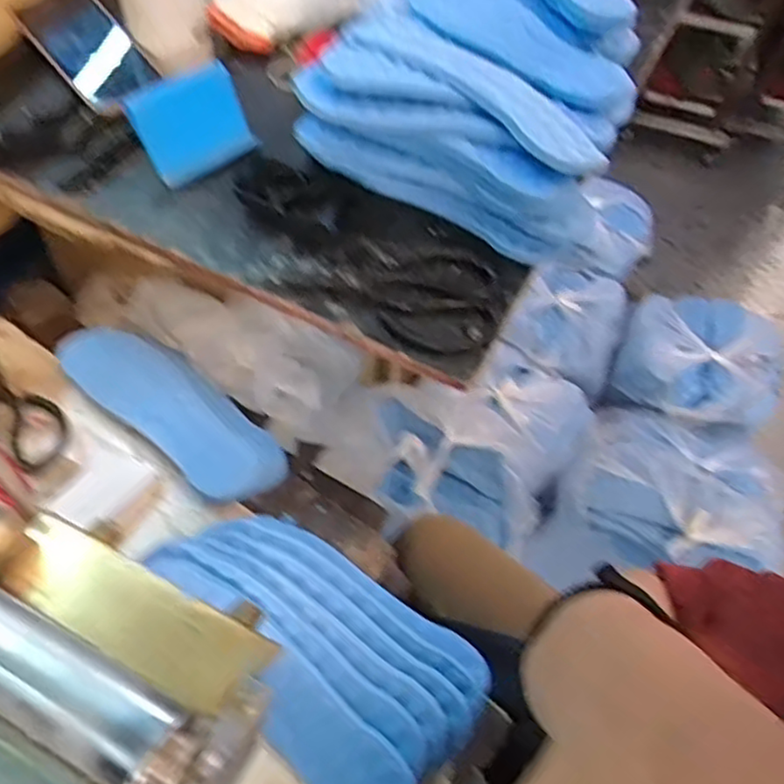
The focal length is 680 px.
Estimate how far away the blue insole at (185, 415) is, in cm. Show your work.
Edge pixels: (80, 330), (267, 492)
Physical size ≈ 24.0 cm
Size in the image = √((267 − 80)² + (492 − 330)²) = 247 px
Depth = focal length × physical size / size in the image = 680 × 24.0 / 247 = 66.1 cm
